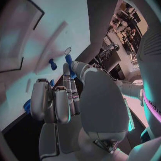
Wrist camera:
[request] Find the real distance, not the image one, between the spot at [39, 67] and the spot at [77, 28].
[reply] 11.3cm.
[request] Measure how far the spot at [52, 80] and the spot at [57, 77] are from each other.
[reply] 4.2cm.
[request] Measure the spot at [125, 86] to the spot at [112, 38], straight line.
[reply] 311.3cm.
